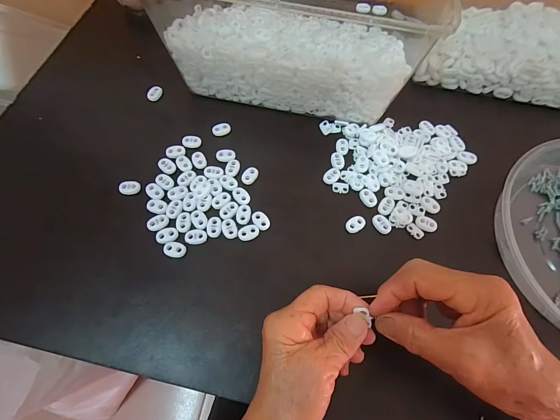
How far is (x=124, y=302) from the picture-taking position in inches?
10.83

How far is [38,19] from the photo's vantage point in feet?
1.66

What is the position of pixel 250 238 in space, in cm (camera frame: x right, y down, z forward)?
(-3.1, 3.1, 30.3)

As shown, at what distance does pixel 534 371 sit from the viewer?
15.9 cm

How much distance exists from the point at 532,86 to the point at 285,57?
0.32m

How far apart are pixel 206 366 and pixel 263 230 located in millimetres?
138

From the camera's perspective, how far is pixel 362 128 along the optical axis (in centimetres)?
36.1

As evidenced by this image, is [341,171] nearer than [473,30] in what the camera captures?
Yes

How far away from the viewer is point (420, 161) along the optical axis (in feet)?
1.12

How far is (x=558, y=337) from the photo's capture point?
27.6 centimetres

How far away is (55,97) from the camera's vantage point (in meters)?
0.38

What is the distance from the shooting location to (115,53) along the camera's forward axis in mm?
413

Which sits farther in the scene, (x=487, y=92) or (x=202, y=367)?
(x=487, y=92)

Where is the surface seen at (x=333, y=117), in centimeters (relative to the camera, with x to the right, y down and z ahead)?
(6.8, -11.8, 37.0)

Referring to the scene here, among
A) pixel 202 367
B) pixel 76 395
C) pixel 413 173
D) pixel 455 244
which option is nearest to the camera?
pixel 202 367

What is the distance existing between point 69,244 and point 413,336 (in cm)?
33.8

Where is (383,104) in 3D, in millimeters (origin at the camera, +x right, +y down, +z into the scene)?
(118, -121, 333)

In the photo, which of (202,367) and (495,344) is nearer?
(495,344)

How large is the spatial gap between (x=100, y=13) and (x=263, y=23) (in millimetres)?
249

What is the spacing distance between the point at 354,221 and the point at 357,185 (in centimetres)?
4.6

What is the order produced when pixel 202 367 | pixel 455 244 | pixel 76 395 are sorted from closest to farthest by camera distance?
pixel 202 367, pixel 455 244, pixel 76 395

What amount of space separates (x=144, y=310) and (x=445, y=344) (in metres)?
0.25

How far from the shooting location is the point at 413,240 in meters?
0.31
